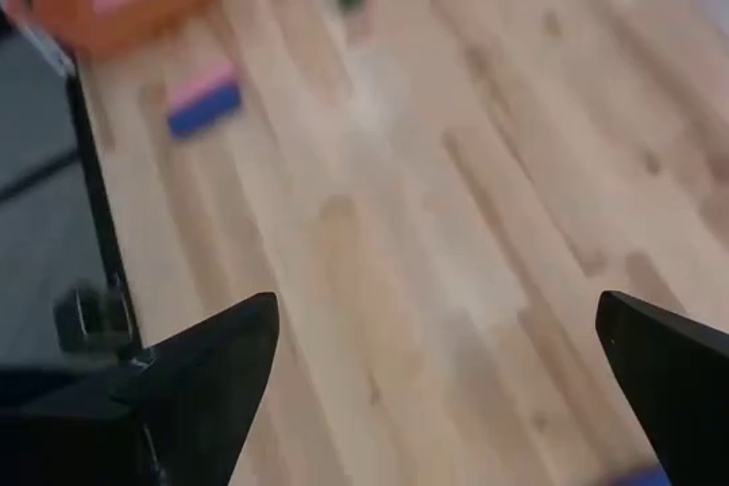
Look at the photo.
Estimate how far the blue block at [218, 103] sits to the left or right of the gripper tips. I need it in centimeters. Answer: left: 19.2 cm
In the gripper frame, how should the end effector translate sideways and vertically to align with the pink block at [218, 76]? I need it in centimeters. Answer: left: 19.5 cm, up: 5.5 cm
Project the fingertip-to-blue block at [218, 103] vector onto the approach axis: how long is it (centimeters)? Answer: 34.3 cm
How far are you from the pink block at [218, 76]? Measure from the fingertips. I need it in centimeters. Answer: 41.2 cm
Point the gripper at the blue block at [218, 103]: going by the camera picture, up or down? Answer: up
